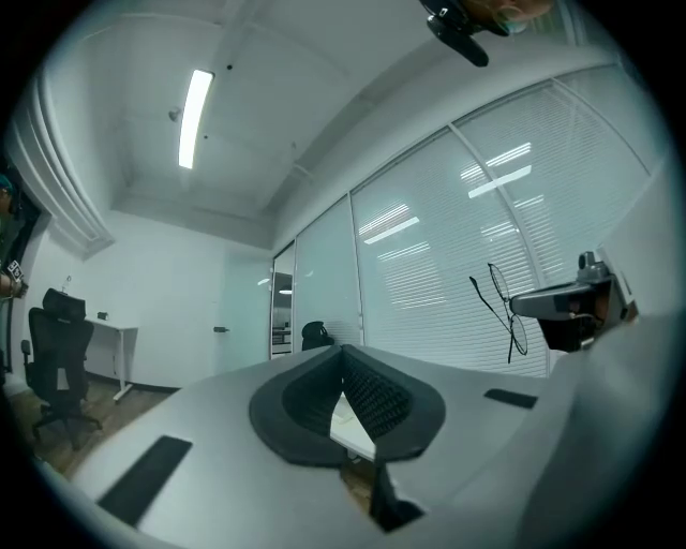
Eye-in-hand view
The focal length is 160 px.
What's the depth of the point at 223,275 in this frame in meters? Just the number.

2.34

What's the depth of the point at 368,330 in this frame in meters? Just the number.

1.15

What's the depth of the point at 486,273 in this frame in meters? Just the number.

0.68

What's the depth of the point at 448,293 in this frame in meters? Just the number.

0.81

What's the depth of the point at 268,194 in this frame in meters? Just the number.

2.65

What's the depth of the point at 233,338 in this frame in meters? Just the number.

2.17

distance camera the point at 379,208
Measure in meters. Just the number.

1.30

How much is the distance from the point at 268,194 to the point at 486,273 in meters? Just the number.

3.22

